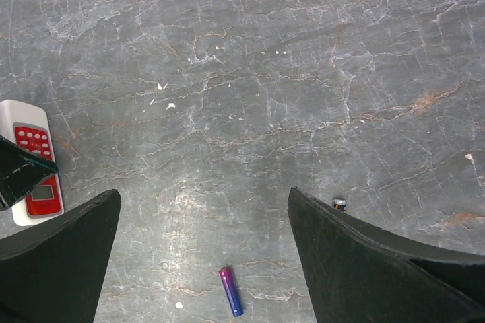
**Question:** From the camera, how far is the remote control at <23, 119>? Reply in plain English.
**Answer:** The remote control at <23, 119> appears at a camera distance of 31.1 cm.

**Question:** In gripper-forward terms, how far away is the bluish-purple battery at <225, 274> from the tips? Reply in plain English.
**Answer:** The gripper's remaining advance to be level with the bluish-purple battery at <225, 274> is 1.0 cm.

**Question:** State the lateral offset of the remote control at <23, 119> with respect to the gripper tips. Reply in plain English.
**Answer:** The left/right displacement of the remote control at <23, 119> relative to the tool tip is 19.5 cm left.

**Question:** Should you shift left or right to be lined up with the bluish-purple battery at <225, 274>? Reply in plain English.
**Answer:** For alignment with the bluish-purple battery at <225, 274>, the direction of travel is right.

